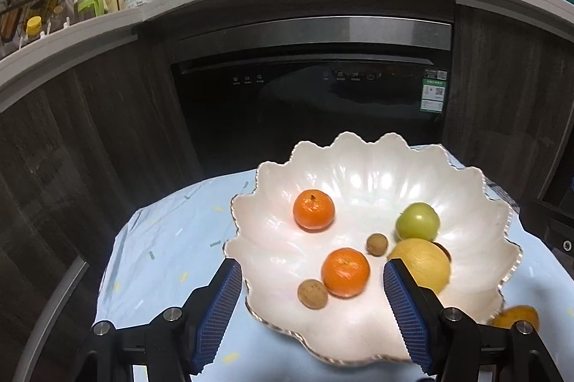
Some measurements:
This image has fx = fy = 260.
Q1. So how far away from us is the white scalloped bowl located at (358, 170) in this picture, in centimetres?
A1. Roughly 34.3 cm

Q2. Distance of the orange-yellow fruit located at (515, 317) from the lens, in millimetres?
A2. Roughly 163 mm

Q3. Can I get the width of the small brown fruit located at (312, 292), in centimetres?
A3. Roughly 2.7 cm

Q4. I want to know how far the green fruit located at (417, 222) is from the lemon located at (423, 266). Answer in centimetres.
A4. Roughly 5.6 cm

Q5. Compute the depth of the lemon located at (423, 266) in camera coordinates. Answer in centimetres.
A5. Roughly 20.0 cm

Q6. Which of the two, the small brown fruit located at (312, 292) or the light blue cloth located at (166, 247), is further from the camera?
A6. The light blue cloth

